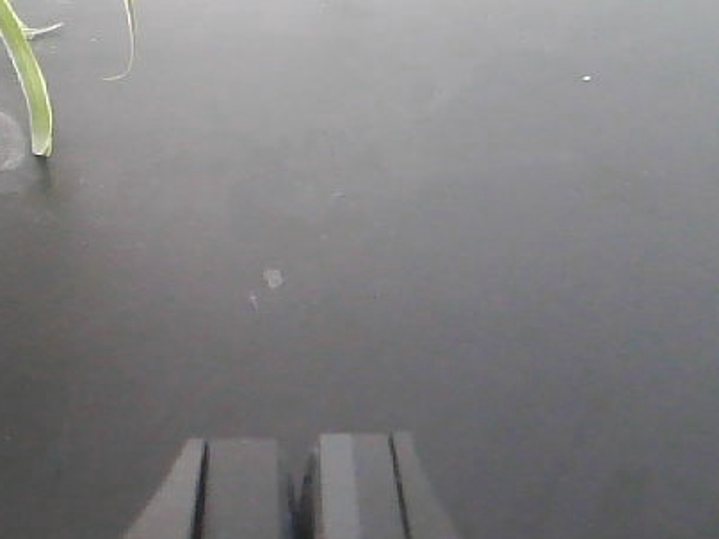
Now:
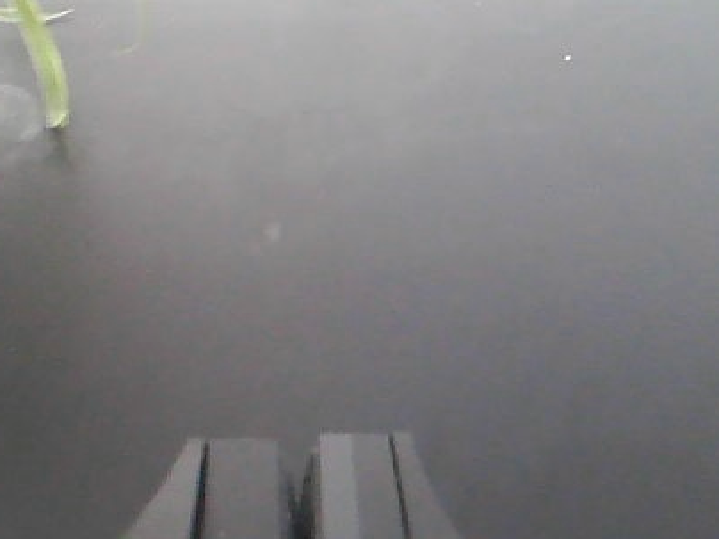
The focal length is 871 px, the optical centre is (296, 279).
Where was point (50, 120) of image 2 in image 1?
[36, 146]
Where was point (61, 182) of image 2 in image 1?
[47, 216]
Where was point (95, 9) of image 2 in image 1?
[86, 22]
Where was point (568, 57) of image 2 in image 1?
[587, 77]
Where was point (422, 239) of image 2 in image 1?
[439, 282]
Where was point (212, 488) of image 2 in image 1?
on the gripper
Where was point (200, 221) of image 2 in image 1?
[197, 261]
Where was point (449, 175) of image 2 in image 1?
[465, 208]
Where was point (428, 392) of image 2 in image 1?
[450, 465]
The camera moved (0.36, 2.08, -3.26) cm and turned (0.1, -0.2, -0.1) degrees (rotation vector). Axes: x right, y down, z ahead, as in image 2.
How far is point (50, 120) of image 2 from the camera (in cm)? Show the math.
Match in image 1: (36, 146)
Lens distortion: small
With the camera's turn undone = (36, 146) rotated by (-0.1, 0.2, 0.1) degrees = (40, 147)
Disparity in y = 147 − 120 = 27 px
Pixels from centre = 147 − 279 = -132 px
Depth = (focal length × move down − pixels from centre × move ahead) ÷ disparity = (871 × 2.08 − (-132) × (-3.26)) ÷ 27 = (1811.68 − 430.32) ÷ 27 = 1381.36 ÷ 27 = 51.2 cm
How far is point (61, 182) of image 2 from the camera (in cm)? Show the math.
Match in image 1: (47, 216)
Lens distortion: small
With the camera's turn undone = (47, 216) rotated by (-0.1, 0.2, 0.1) degrees = (50, 217)
Disparity in y = 217 − 182 = 35 px
Pixels from centre = 217 − 279 = -62 px
Depth = (focal length × move down − pixels from centre × move ahead) ÷ disparity = (871 × 2.08 − (-62) × (-3.26)) ÷ 35 = (1811.68 − 202.12) ÷ 35 = 1609.56 ÷ 35 = 46.0 cm
